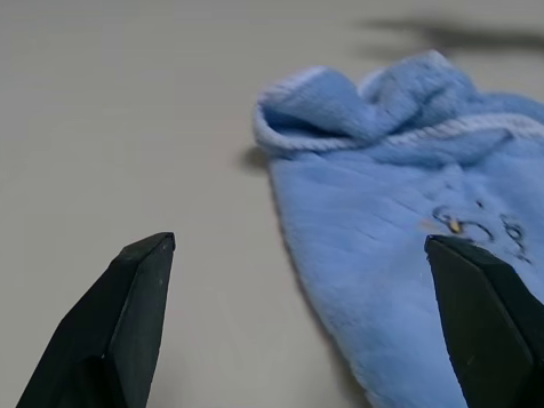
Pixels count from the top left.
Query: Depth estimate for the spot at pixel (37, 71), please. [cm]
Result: 41.8 centimetres
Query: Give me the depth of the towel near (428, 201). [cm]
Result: 26.4 centimetres
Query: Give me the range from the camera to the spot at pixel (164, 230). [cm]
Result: 25.9 centimetres
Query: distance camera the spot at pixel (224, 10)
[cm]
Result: 53.1 centimetres
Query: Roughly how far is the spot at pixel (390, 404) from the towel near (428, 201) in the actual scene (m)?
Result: 0.127 metres
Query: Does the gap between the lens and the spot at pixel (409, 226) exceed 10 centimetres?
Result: Yes
